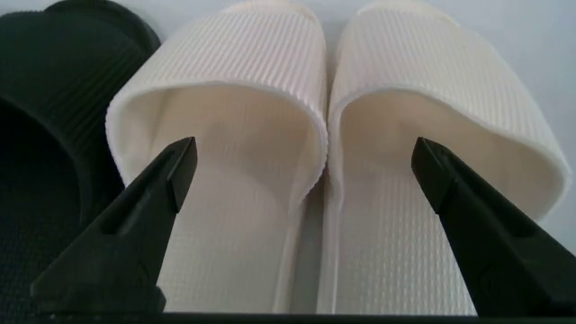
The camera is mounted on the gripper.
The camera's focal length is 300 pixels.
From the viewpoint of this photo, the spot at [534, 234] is 7.6 centimeters away.
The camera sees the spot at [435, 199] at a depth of 10.8 centimeters.
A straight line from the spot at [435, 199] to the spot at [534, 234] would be 3.4 centimeters long.
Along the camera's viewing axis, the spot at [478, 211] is 8.5 centimeters out.
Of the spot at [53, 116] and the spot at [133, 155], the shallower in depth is the spot at [53, 116].
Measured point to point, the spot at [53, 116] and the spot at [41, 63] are 2.9 centimeters apart.
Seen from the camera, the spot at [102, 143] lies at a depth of 13.0 centimeters.
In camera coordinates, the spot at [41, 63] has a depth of 12.6 centimeters.
